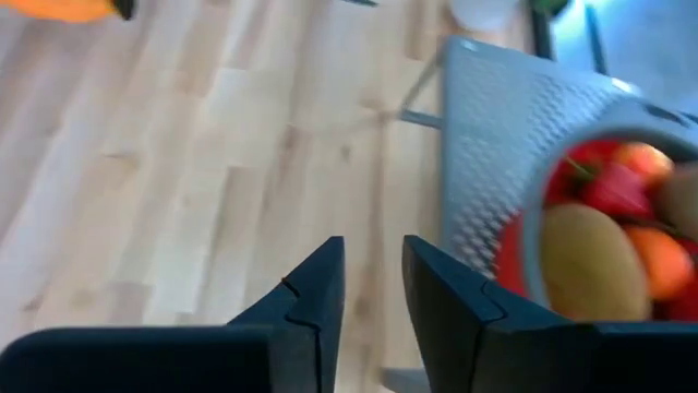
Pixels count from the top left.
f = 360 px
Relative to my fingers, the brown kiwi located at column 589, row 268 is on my right.
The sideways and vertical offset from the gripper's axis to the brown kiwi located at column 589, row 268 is 0.112 m right and 0.042 m down.
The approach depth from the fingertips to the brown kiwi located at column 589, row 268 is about 0.059 m.
